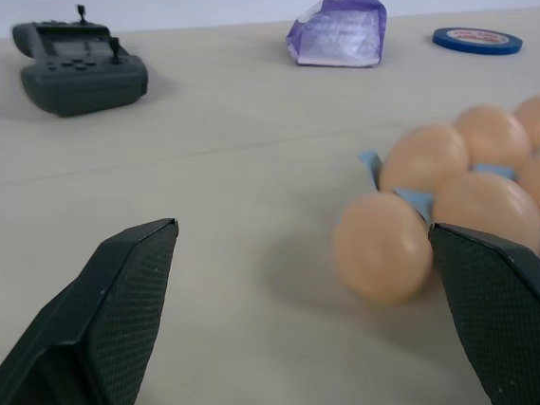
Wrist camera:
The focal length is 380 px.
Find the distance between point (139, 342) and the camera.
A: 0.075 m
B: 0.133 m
A
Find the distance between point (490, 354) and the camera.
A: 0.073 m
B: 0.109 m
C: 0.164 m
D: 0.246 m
A
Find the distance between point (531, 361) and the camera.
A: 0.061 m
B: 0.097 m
A
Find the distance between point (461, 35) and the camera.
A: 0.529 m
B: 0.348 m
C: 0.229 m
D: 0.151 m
A
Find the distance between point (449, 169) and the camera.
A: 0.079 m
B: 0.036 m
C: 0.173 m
C
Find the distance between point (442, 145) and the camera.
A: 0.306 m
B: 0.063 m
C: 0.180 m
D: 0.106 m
C
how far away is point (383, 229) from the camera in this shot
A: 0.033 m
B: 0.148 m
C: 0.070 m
B
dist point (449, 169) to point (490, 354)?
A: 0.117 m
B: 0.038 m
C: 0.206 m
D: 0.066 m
A
